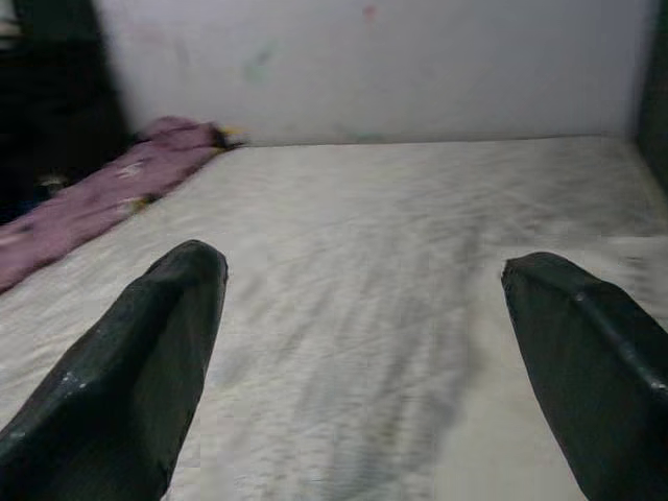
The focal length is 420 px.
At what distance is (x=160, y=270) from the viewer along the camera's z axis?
78 mm

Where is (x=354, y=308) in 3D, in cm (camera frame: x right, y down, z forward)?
(3.6, 10.2, 70.7)

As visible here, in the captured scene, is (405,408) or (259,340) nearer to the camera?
(405,408)

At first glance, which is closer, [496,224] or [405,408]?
[405,408]

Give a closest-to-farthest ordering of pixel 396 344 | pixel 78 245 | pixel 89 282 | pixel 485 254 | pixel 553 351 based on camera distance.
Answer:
pixel 553 351, pixel 396 344, pixel 485 254, pixel 89 282, pixel 78 245

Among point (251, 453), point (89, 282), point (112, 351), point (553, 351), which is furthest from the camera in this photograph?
point (89, 282)

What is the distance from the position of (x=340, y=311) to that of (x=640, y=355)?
2.133 feet

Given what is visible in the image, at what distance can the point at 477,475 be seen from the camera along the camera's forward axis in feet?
1.09

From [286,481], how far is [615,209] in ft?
2.59

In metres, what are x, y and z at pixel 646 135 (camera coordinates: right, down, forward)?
(0.694, -0.249, 0.934)

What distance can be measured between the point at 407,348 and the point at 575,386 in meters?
0.56

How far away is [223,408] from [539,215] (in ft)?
2.28

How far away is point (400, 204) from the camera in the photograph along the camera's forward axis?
1.00 metres

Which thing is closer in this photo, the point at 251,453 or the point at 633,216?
the point at 251,453

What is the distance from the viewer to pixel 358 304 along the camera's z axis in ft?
2.34

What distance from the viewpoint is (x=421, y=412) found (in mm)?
523

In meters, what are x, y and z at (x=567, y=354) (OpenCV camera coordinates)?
(0.043, 0.019, 0.077)

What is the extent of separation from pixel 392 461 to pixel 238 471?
178mm

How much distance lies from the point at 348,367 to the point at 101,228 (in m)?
0.89

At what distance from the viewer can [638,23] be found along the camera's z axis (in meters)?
0.99

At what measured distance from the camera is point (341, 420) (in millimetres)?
530

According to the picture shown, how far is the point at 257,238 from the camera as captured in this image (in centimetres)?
97.0

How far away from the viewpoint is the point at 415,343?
0.62 meters
